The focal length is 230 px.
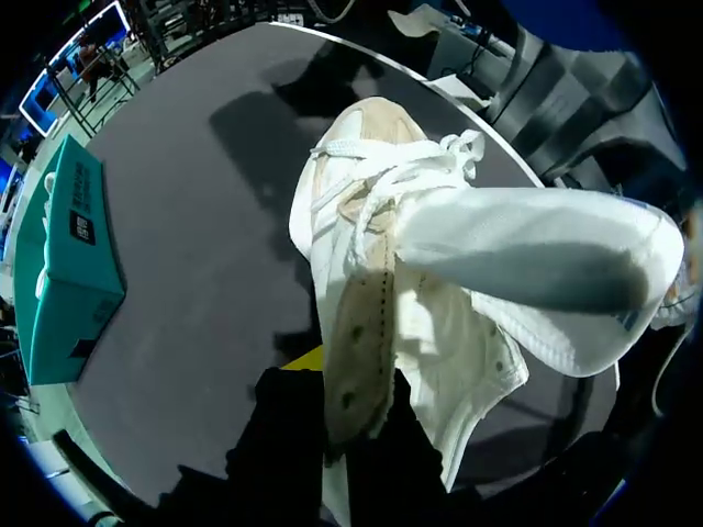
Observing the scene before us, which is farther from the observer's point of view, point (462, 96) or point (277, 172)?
point (462, 96)

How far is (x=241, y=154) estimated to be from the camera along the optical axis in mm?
268

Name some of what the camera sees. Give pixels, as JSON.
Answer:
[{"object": "shoe", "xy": [363, 253]}]

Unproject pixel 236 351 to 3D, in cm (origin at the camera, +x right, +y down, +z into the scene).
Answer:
(-11.2, 9.3, 21.3)

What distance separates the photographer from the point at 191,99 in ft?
0.990

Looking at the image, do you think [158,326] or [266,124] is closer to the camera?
[158,326]

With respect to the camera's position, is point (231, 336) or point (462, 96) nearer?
point (231, 336)

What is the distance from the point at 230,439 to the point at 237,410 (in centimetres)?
4.8

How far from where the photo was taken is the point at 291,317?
225mm

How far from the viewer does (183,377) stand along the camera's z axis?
7.86 inches

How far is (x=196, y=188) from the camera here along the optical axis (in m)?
0.253

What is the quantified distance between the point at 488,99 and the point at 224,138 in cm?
100.8

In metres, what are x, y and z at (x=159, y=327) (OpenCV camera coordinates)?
(-0.225, 0.080, 0.210)

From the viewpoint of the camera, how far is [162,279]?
0.224 metres

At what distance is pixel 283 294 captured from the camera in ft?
0.753

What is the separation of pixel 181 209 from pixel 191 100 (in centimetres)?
27.3

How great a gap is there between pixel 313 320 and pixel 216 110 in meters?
0.375

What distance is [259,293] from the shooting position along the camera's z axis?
0.750ft
